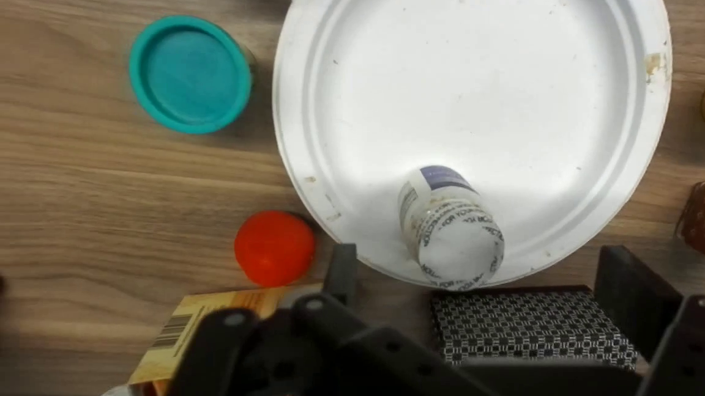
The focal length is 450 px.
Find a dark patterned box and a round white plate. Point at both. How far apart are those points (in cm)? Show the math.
Dark patterned box: pixel (532, 324), depth ~ 25.9 cm
Round white plate: pixel (464, 97), depth ~ 26.3 cm
Offset in the image plane ~ 13.8 cm
Depth offset = 26.3 - 25.9 = 0.4 cm
Distance = sqrt(offset in the image plane**2 + depth offset**2) = sqrt(13.8**2 + 0.4**2) = 13.8 cm
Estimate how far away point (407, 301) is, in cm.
30.4
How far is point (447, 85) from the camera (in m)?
0.260
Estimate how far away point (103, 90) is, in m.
0.249
